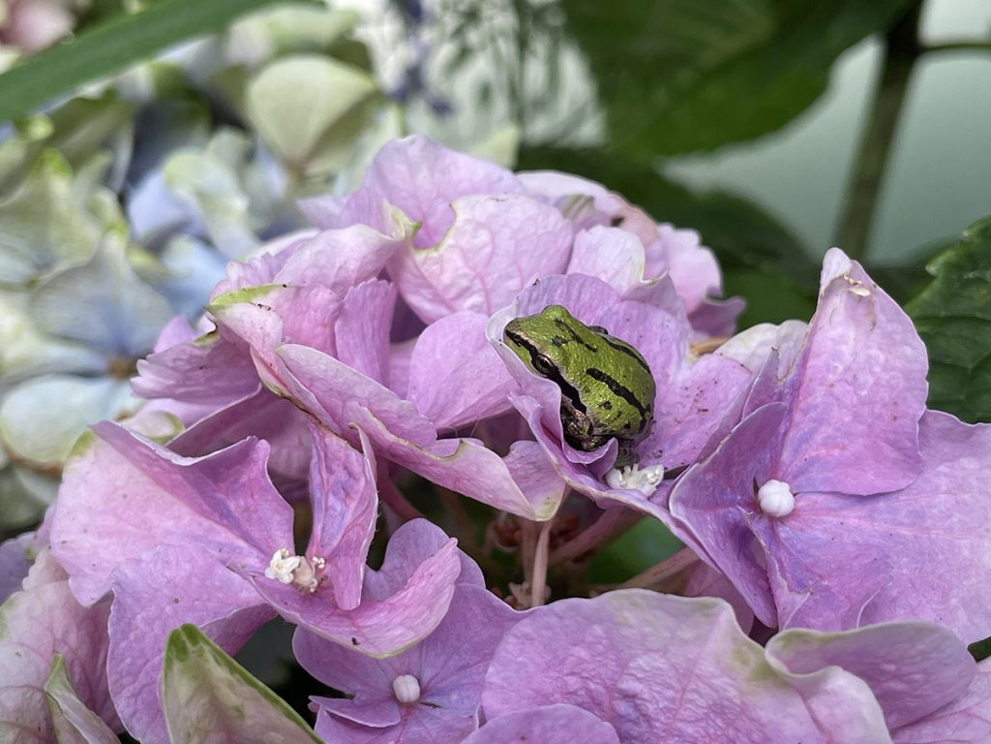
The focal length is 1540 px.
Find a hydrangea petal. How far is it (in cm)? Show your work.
Location: (414, 436)
Endpoints: (278, 353), (553, 511)
Apparent span = √((553 - 278)² + (511 - 353)²) = 317 px
Physical span ≈ 4.1 cm
Depth = focal length × physical span / apparent span = 1540 × 4.1 / 317 = 19.9 cm
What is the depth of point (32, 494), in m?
0.305
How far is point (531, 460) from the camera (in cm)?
20.0
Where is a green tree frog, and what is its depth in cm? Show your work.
Location: (588, 378)
Endpoints: (531, 317), (643, 440)
Apparent span = √((643 - 531)² + (440 - 317)²) = 166 px
Physical span ≈ 2.2 cm
Depth = focal length × physical span / apparent span = 1540 × 2.2 / 166 = 20.4 cm
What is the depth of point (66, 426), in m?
0.298
